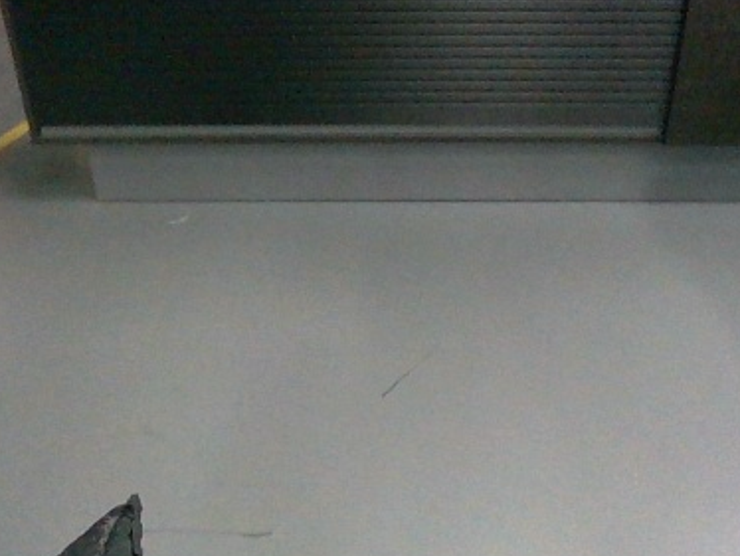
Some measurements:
**is pixel (509, 10) further away than 100 centimetres from cam
Write 1 for yes and 0 for no.**
1

**what depth is pixel (485, 99) at
Answer in cm. Spell it out.**
One hundred sixty-five centimetres.

**What is the depth value of pixel (458, 30) in cm? Spell it out.**
One hundred sixty centimetres.

**Work out how far pixel (533, 48) is from the camera's viewpoint. Answer in cm. Spell it out.**
One hundred sixty centimetres.

**Please report the distance between the lens and pixel (628, 32). Answer in cm. Spell it out.**
One hundred fifty-eight centimetres.

**Compute the norm of the vector from pixel (533, 48) to pixel (509, 10). Answer in cm. Spell it out.**
Nine centimetres.

